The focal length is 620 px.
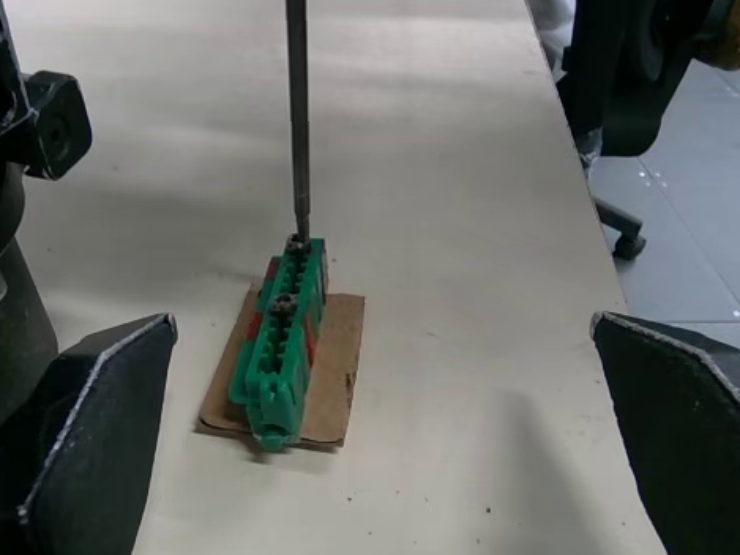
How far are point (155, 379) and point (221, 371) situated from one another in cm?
3.3

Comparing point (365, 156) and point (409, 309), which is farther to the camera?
point (365, 156)

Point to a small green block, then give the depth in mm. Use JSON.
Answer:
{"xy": [280, 342], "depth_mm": 117}

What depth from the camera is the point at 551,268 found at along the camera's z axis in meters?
0.16

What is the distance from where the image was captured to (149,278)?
0.14 m

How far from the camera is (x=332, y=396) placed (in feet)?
0.40

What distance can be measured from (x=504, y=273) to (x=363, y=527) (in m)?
0.07

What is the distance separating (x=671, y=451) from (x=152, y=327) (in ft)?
0.24

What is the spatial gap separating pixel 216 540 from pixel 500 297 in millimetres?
83

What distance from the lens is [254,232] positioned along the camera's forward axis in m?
0.16

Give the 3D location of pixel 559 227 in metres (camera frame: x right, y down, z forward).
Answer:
(0.050, -0.013, 0.170)

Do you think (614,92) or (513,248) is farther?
(614,92)

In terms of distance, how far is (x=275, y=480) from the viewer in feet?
0.36

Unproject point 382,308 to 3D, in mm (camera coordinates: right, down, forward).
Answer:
(3, 7, 143)

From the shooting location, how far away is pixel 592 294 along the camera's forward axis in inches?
5.94

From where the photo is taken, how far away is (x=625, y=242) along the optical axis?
1.16m

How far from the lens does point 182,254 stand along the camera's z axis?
0.15m

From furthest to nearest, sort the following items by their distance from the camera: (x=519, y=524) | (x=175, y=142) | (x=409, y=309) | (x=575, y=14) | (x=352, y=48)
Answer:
1. (x=575, y=14)
2. (x=352, y=48)
3. (x=175, y=142)
4. (x=409, y=309)
5. (x=519, y=524)
